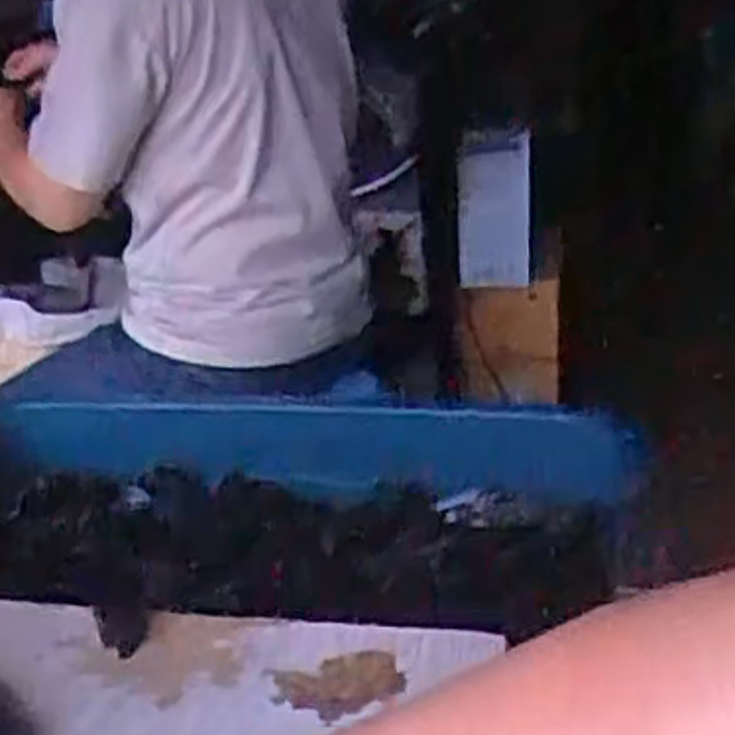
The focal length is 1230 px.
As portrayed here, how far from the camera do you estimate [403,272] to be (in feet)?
7.701

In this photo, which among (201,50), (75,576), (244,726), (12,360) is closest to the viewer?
(244,726)

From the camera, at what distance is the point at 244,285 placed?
147.2 centimetres

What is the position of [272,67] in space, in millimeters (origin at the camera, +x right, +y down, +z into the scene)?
(-113, -352, 1459)

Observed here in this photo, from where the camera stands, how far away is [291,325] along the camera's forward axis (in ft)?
4.944

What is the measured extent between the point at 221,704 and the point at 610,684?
27.9cm

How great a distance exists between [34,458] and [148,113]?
57.0 centimetres

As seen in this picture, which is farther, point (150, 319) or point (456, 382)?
point (456, 382)

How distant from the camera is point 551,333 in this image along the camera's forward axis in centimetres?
264.7

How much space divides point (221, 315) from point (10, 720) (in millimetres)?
974

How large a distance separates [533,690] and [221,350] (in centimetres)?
119.4

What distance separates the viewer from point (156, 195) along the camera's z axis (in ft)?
5.170

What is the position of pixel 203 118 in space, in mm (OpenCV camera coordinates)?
(-194, -293, 1455)

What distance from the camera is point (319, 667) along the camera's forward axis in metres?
0.557

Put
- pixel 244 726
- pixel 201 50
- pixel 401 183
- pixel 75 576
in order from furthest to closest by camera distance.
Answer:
1. pixel 401 183
2. pixel 201 50
3. pixel 75 576
4. pixel 244 726

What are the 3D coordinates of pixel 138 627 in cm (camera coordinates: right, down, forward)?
(-11.2, 12.7, 59.0)

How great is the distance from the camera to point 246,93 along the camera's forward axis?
4.656 ft

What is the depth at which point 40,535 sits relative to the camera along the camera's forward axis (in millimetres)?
954

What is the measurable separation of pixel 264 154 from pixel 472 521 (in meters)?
0.653

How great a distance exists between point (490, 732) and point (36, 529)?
28.26 inches

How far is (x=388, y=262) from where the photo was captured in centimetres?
230.6

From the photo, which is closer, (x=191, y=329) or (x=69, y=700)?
(x=69, y=700)

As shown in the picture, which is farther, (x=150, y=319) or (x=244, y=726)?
(x=150, y=319)
